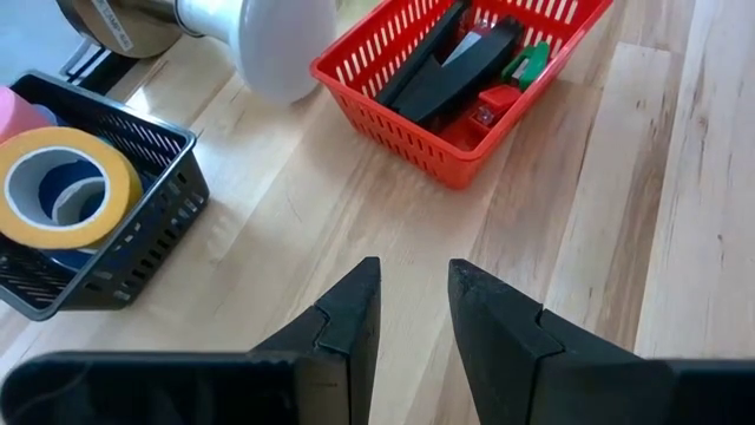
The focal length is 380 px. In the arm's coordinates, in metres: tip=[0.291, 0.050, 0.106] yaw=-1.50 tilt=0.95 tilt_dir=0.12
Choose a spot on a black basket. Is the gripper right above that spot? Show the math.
Black basket: at (43, 289)
Where the gripper would land: (416, 364)
Error right in the picture: about -0.192 m
Error up in the picture: about 0.034 m
Picture right, in the arm's axes = (cos(yaw), sin(yaw)) = (cos(-1.50), sin(-1.50)) = (0.071, -0.997)
Picture up, in the arm's axes = (-sin(yaw), cos(yaw)) = (0.997, 0.071)
Move = error right * picture right + error up * picture up = -0.192 * (0.071, -0.997) + 0.034 * (0.997, 0.071) = (0.020, 0.194) m
Goal = tip + move = (0.291, 0.050) + (0.020, 0.194) = (0.311, 0.244) m
Length of the move = sqrt(0.020^2 + 0.194^2) = 0.195 m
Lined up (within 0.02 m)? 0.195 >= 0.02, so no
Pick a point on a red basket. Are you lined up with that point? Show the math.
Red basket: at (355, 66)
Where the gripper would land: (416, 364)
Error right in the picture: about -0.030 m
Error up in the picture: about 0.179 m
Picture right, in the arm's axes = (cos(yaw), sin(yaw)) = (cos(-1.50), sin(-1.50)) = (0.071, -0.997)
Picture up, in the arm's axes = (-sin(yaw), cos(yaw)) = (0.997, 0.071)
Move = error right * picture right + error up * picture up = -0.030 * (0.071, -0.997) + 0.179 * (0.997, 0.071) = (0.176, 0.043) m
Goal = tip + move = (0.291, 0.050) + (0.176, 0.043) = (0.467, 0.093) m
Length of the move = sqrt(0.176^2 + 0.043^2) = 0.181 m
Lined up (within 0.02 m)? 0.181 >= 0.02, so no
